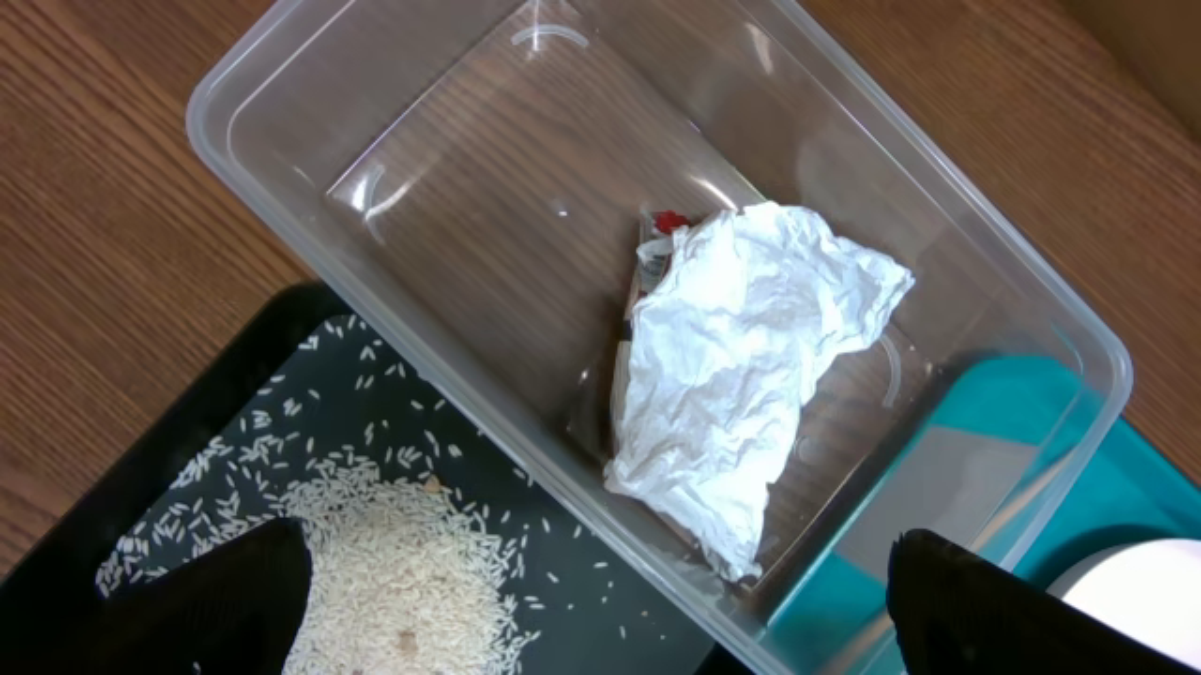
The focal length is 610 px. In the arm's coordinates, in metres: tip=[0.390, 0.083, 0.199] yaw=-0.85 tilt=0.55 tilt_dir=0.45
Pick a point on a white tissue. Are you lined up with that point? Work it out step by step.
White tissue: pixel (774, 299)
Spot straight below the gripper: (545, 460)
Error right in the picture ≈ 0.106 m
Error up in the picture ≈ 0.064 m
Picture right, in the arm's axes = (cos(yaw), sin(yaw)) = (cos(-0.85), sin(-0.85)) = (0.660, -0.751)
Picture up, in the arm's axes = (-sin(yaw), cos(yaw)) = (0.751, 0.660)
Move = error right × picture right + error up × picture up = 0.106 × (0.660, -0.751) + 0.064 × (0.751, 0.660) = (0.118, -0.037) m
Target = tip + move = (0.390, 0.083) + (0.118, -0.037) = (0.508, 0.046) m
Length of the move = √(0.118² + (-0.037)²) = 0.124 m
Lined up (within 0.02 m)? 0.124 ≥ 0.02, so no
